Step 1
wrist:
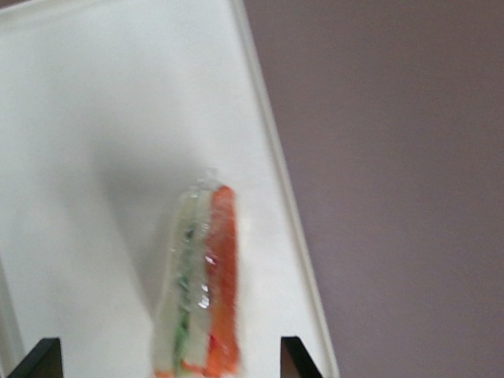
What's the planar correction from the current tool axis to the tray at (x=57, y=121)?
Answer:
left: 4.3 inches, then up: 4.2 inches
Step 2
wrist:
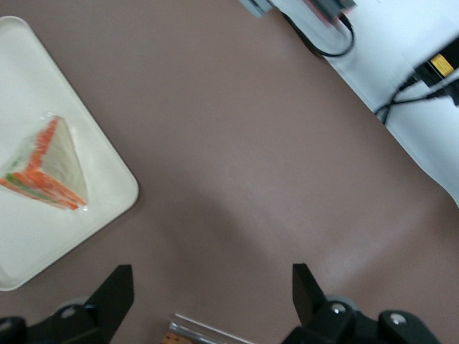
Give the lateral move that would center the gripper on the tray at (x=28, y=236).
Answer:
left: 12.2 inches
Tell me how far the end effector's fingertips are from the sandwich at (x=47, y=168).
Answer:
12.3 inches
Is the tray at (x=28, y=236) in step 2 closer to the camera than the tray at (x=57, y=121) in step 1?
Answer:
no
